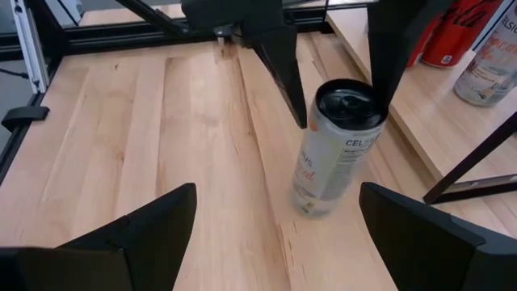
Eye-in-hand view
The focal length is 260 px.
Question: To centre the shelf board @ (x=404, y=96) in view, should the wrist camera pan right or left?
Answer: right

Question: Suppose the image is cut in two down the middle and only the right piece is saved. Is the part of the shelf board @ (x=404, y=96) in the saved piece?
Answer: yes

